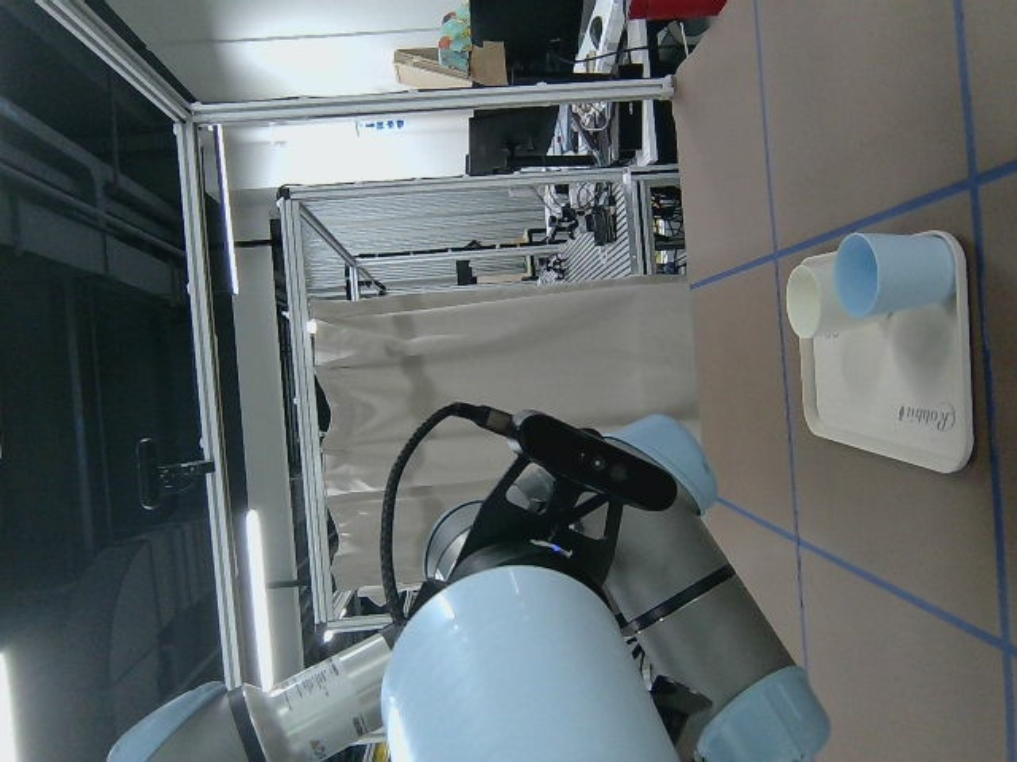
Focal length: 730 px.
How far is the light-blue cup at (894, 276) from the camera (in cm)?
62.3
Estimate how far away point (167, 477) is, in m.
1.34
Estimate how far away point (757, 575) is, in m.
1.19
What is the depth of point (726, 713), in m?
0.39
